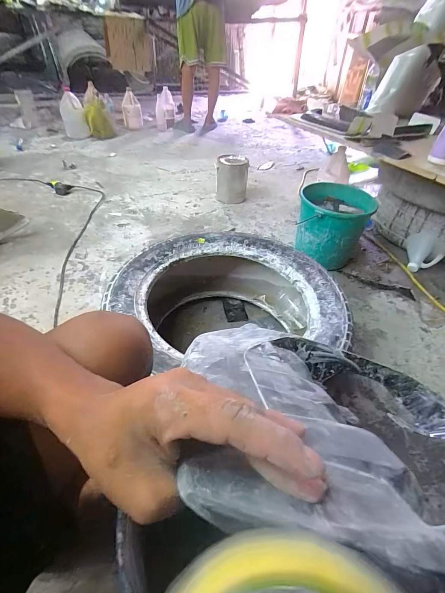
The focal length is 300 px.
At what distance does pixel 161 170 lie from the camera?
76.86 inches

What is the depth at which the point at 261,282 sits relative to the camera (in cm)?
107.3

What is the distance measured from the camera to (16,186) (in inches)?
66.72

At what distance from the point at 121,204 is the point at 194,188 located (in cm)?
44.5

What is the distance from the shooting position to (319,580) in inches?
4.80

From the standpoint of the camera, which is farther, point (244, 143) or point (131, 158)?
point (244, 143)

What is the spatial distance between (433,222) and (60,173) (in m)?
1.986

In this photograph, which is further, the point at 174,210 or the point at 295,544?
the point at 174,210

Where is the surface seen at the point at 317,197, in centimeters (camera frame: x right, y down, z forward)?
(39.7, -41.7, 126.6)

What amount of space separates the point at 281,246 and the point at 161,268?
1.188 feet

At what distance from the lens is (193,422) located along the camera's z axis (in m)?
0.148

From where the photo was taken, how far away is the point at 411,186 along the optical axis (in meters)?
1.200

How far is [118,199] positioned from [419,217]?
4.687 feet

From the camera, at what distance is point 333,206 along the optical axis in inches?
46.52

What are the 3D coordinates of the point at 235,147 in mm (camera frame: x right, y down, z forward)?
(102, -1204, 2439)

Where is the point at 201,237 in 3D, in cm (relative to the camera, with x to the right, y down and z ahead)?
(-6.3, -17.9, 91.9)

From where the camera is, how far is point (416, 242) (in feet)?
4.280

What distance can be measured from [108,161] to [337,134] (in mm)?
1513

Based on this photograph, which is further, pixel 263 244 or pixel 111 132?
pixel 111 132

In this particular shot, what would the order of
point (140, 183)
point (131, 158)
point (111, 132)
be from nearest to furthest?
point (140, 183)
point (131, 158)
point (111, 132)

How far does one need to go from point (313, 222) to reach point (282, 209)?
1.788ft

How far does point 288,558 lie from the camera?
129mm

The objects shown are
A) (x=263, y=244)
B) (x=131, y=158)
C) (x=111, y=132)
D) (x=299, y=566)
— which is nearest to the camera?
(x=299, y=566)
